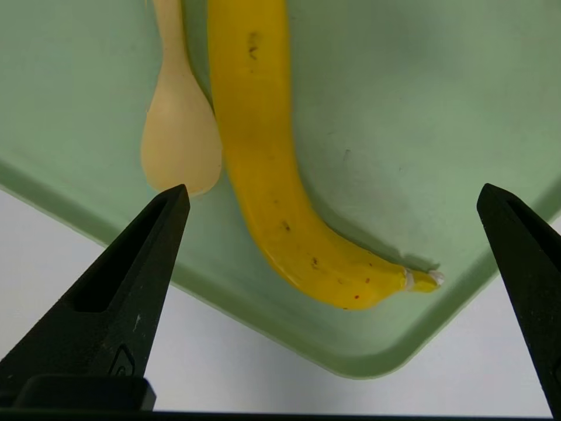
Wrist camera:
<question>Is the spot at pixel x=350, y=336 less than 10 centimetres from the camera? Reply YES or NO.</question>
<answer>NO.</answer>
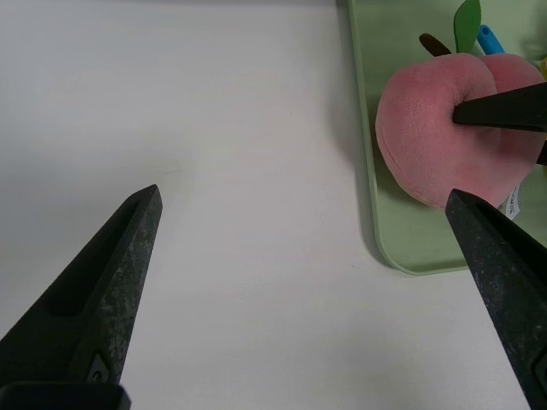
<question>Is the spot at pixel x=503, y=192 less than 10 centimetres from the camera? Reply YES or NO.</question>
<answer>NO.</answer>
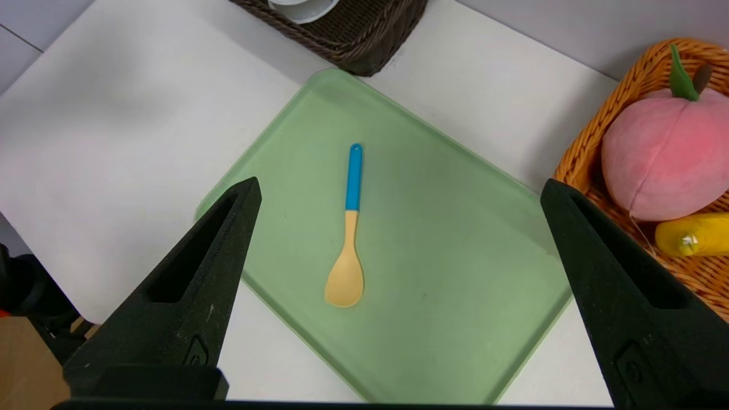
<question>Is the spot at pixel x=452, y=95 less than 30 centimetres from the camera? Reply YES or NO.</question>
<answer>NO.</answer>
